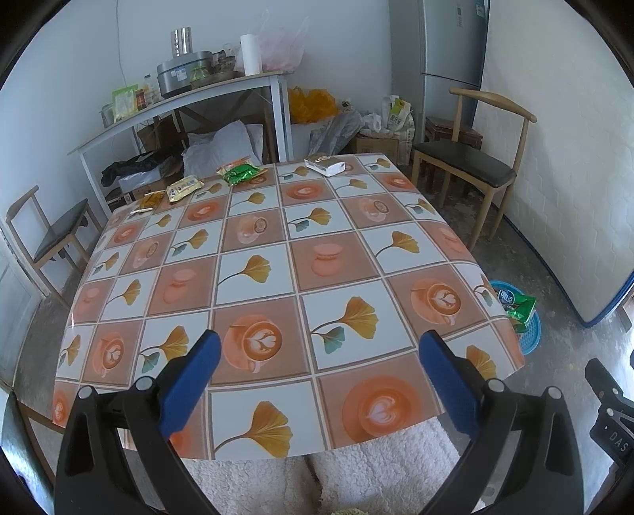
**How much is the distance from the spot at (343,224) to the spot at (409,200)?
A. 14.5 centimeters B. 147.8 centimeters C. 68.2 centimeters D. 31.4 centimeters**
A

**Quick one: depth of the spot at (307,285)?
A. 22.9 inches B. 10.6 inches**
B

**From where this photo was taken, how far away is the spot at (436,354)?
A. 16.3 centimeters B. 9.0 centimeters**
B

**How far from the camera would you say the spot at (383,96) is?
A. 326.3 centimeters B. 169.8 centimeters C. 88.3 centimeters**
B

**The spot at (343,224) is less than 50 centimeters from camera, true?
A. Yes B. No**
A

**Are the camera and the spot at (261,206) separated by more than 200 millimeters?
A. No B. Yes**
B

